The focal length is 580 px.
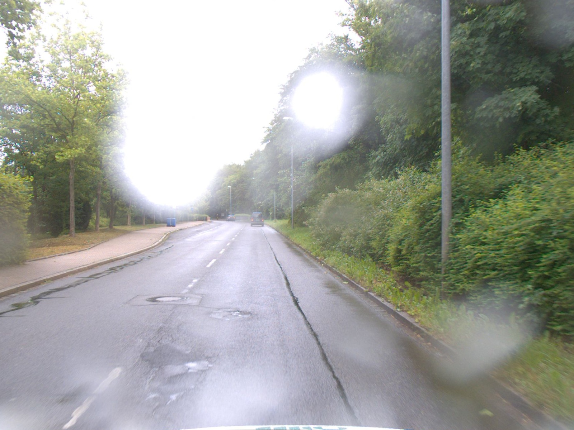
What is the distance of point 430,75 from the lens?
11.9 m

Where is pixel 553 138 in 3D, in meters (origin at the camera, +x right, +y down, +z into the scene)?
(4.91, -1.35, 10.83)

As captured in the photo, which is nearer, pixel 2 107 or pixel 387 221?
pixel 387 221

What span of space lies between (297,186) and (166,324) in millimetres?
40318

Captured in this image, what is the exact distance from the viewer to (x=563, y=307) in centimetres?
609

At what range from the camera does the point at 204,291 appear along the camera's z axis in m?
11.3

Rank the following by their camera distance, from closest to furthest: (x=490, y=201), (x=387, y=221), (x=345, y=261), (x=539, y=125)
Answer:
(x=490, y=201) → (x=539, y=125) → (x=387, y=221) → (x=345, y=261)

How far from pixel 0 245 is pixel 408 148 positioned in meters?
19.3

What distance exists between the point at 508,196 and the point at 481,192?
118cm

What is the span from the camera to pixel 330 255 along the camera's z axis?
1887 centimetres

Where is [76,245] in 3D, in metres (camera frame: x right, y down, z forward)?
(-8.83, 1.24, 24.11)

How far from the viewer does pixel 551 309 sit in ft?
20.3

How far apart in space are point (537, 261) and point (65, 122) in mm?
25923

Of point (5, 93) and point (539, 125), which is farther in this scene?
point (5, 93)

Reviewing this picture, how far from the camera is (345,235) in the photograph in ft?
66.1

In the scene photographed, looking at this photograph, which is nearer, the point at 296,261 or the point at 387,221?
the point at 387,221

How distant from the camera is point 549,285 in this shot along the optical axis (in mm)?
6350

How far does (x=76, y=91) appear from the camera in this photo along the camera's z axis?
2690 cm

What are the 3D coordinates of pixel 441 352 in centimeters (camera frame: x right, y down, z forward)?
(178, 151, 675)

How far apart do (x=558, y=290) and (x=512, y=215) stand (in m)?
1.50

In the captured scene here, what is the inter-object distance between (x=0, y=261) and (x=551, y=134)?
1366 centimetres

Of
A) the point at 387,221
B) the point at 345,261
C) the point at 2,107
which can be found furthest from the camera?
the point at 2,107

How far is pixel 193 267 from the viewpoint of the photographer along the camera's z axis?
54.3 feet
